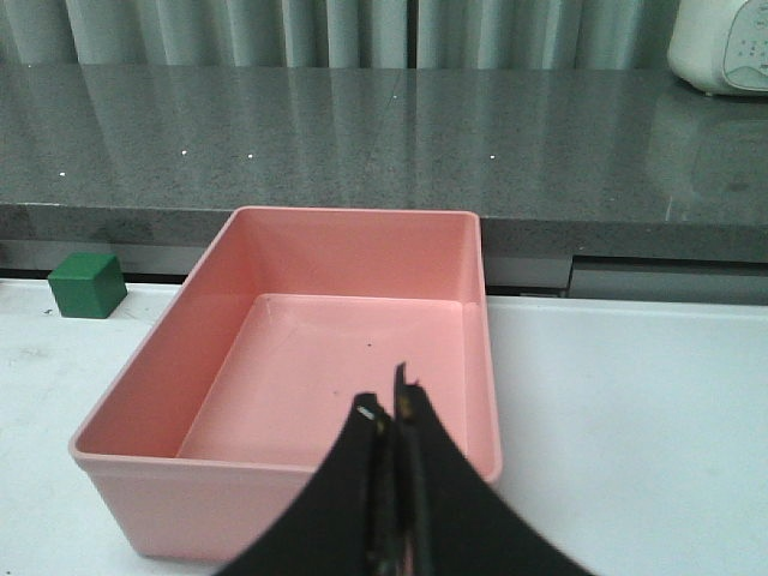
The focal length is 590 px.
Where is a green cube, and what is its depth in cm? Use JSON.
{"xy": [87, 282], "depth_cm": 58.2}
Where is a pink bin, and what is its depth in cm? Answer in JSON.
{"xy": [297, 315], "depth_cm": 59.7}
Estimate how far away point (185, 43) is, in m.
1.160
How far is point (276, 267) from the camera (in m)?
0.611
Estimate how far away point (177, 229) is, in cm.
61.7
